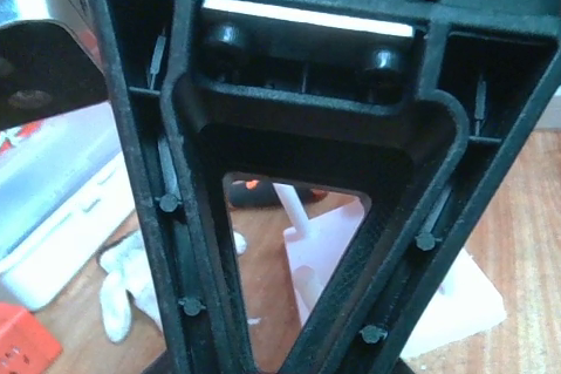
lens-to-orange block distance ... 0.375 m
the orange block side relative to gripper (left/right) ... left
